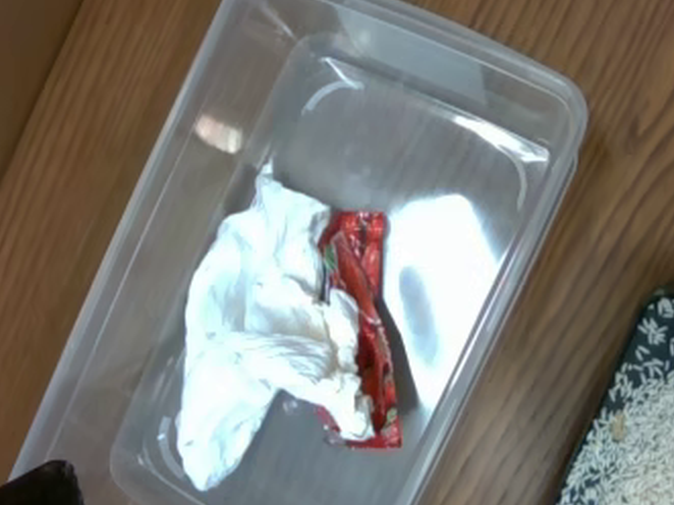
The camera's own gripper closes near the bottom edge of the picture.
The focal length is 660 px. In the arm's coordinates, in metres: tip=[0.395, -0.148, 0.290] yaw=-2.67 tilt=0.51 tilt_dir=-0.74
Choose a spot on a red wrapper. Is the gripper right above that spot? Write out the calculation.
Red wrapper: at (369, 320)
Going straight down, the gripper lands at: (498, 341)
Offset right in the picture ≈ -0.071 m
Offset up in the picture ≈ 0.013 m
Picture right, in the arm's axes = (cos(yaw), sin(yaw)) = (cos(-2.67), sin(-2.67)) = (-0.891, -0.454)
Picture up, in the arm's axes = (-sin(yaw), cos(yaw)) = (0.454, -0.891)
Move = offset right × picture right + offset up × picture up = -0.071 × (-0.891, -0.454) + 0.013 × (0.454, -0.891) = (0.069, 0.021) m
New position = tip + move = (0.395, -0.148) + (0.069, 0.021) = (0.464, -0.127) m
Distance to move = √(0.069² + 0.021²) = 0.072 m
Lined up (within 0.02 m)? 0.072 ≥ 0.02, so no
